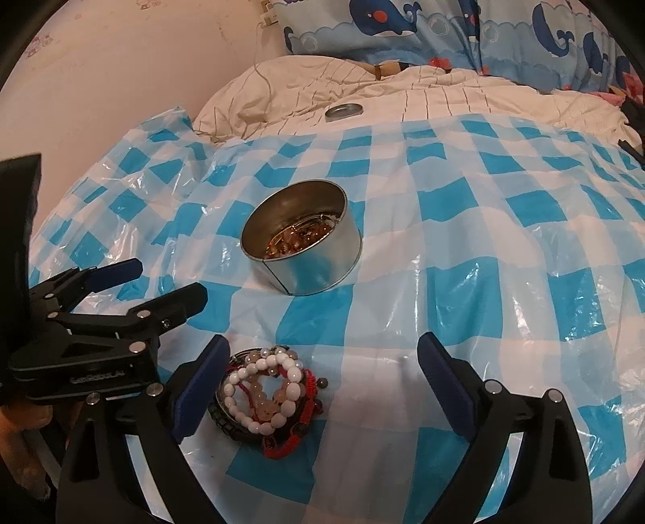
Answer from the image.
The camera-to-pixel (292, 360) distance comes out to 13cm.
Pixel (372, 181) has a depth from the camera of 27cm.
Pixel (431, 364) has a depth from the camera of 9cm.
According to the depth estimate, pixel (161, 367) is 17cm from the camera.
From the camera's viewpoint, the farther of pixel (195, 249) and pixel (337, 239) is pixel (195, 249).
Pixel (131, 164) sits 35cm from the camera.
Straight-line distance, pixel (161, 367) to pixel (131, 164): 43cm.
